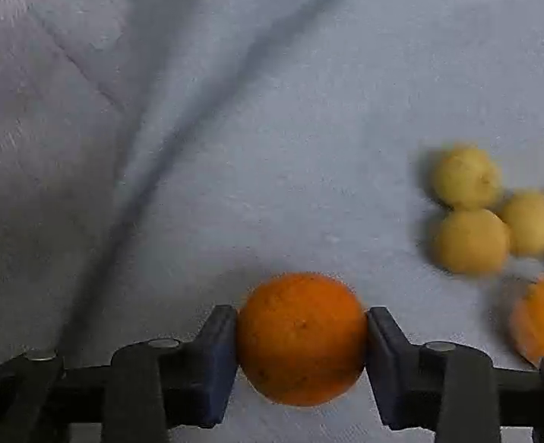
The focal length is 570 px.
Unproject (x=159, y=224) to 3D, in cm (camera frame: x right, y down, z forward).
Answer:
(-4.3, 0.2, 21.3)

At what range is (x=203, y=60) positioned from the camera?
9.89 inches

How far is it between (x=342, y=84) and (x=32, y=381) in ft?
0.634

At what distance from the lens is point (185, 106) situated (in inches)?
9.50

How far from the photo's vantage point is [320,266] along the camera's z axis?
0.210 metres

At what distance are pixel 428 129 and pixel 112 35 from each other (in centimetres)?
15.0

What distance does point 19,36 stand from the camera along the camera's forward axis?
11.1 centimetres

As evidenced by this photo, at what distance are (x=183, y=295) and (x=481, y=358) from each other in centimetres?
12.5

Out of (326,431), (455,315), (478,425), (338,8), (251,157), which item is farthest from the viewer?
(338,8)

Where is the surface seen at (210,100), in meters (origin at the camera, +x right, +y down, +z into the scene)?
(-0.027, -0.052, 0.241)

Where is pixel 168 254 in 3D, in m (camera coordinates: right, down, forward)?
(-0.038, 0.012, 0.207)

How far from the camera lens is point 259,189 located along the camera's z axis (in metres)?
0.221

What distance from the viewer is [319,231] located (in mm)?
216

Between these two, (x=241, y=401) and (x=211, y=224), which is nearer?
(x=241, y=401)

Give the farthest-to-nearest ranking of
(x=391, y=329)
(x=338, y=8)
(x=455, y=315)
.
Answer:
(x=338, y=8), (x=455, y=315), (x=391, y=329)

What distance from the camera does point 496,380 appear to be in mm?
89

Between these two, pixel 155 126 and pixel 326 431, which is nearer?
pixel 326 431

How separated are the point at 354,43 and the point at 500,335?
145mm

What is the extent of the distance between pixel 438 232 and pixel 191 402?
132 millimetres

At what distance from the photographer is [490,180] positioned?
207mm

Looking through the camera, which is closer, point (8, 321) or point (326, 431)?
point (8, 321)

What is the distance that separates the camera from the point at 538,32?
10.57 inches

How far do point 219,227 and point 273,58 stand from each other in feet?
0.278
